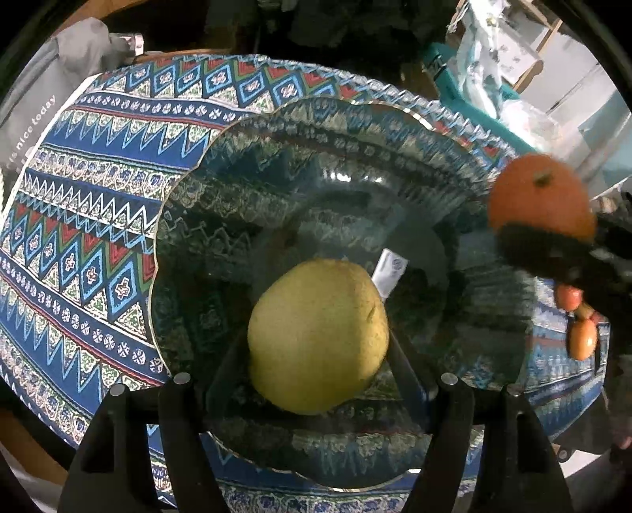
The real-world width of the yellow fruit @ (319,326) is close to 6 cm.
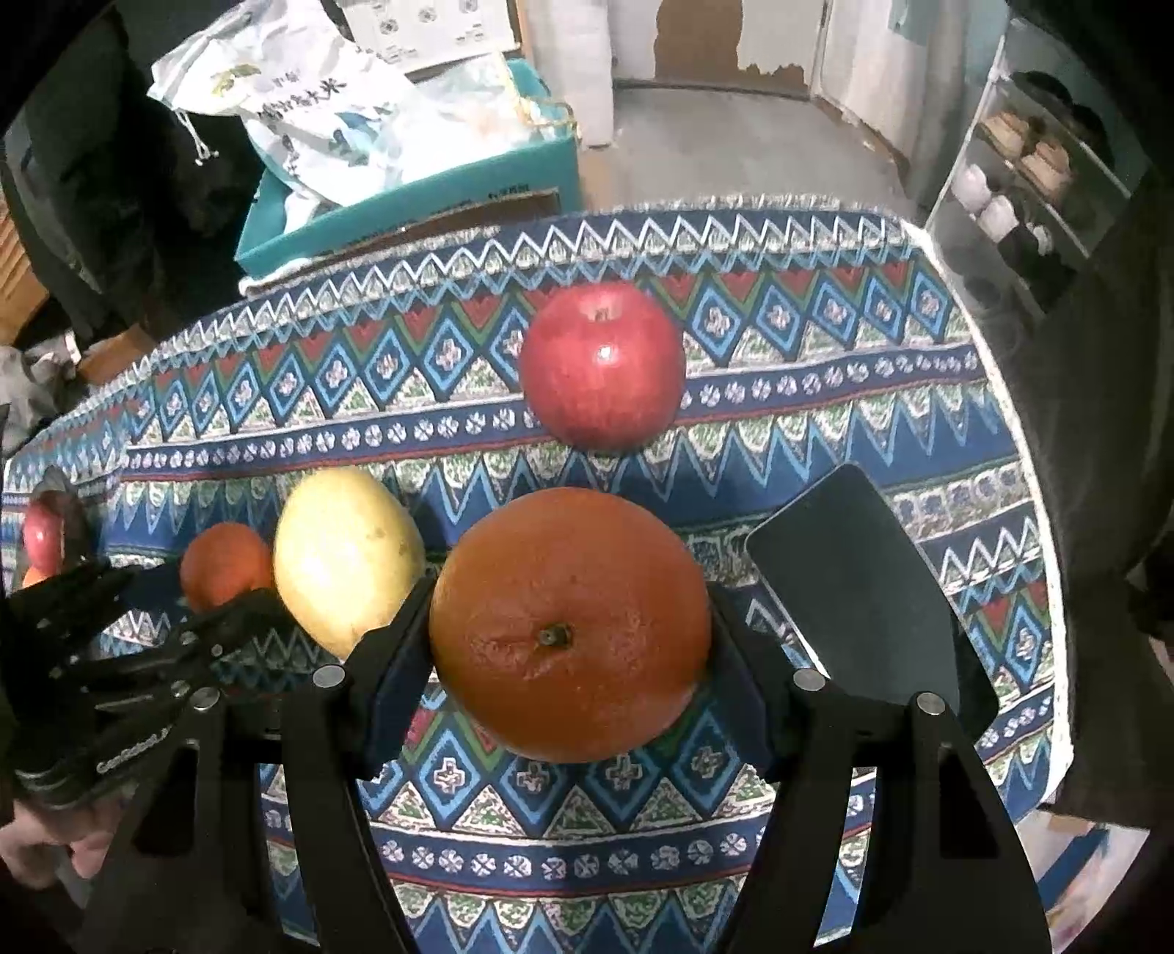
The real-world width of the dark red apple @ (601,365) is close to 6 cm.
